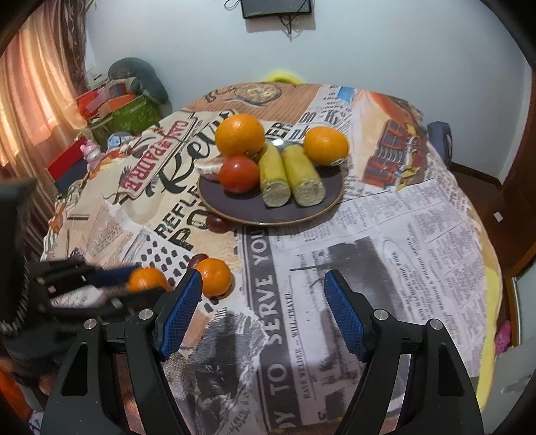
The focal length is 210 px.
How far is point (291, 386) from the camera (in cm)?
12.2
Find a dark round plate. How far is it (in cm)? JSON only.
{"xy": [244, 209], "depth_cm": 24.0}
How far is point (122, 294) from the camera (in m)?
0.12
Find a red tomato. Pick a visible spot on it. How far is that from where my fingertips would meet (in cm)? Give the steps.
Where the fingertips would meet: at (263, 279), depth ≈ 12.9 cm
Red tomato: at (239, 172), depth ≈ 23.5 cm
Ahead = object depth - fingertip depth = 23.5 - 12.9 = 10.6 cm
Right of the fingertips ≈ -2.8 cm
Down from the fingertips ≈ -9.3 cm
Distance = sqrt(ahead^2 + right^2 + down^2) = sqrt(10.6^2 + (-2.8)^2 + (-9.3)^2) = 14.4 cm
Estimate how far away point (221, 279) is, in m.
0.17
